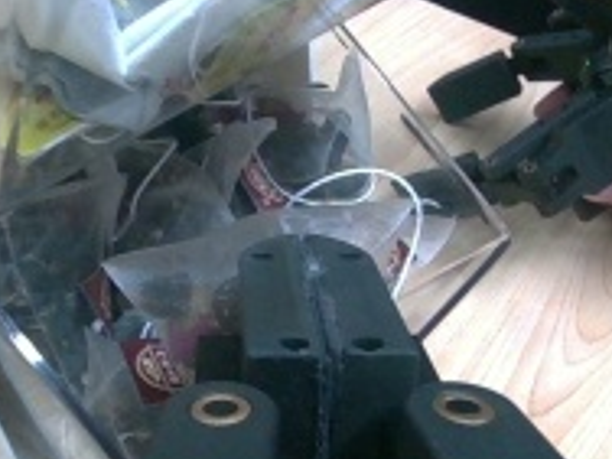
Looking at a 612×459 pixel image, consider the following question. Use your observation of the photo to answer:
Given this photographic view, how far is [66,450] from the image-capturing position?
0.520 ft

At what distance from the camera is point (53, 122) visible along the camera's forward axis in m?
0.13

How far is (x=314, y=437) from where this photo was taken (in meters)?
0.08

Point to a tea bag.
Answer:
(239, 265)

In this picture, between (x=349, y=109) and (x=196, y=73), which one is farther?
(x=349, y=109)

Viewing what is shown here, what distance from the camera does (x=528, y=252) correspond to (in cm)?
31.7

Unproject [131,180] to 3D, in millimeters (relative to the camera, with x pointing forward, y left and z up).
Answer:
(181, 45, 13)

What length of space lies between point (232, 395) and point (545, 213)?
223 mm

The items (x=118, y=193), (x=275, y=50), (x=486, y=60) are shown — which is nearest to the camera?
(x=275, y=50)

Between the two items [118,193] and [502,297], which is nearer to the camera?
[118,193]

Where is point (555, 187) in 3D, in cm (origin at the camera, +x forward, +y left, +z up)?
(27.2, -9.1, 1.5)

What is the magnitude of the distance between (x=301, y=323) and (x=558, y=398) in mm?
205

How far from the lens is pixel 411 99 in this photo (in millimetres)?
392

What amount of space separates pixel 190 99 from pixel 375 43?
30.7 centimetres

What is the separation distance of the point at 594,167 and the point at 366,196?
11.3cm

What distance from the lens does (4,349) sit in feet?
0.47

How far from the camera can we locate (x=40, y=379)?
0.14m

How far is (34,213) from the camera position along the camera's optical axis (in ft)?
0.54
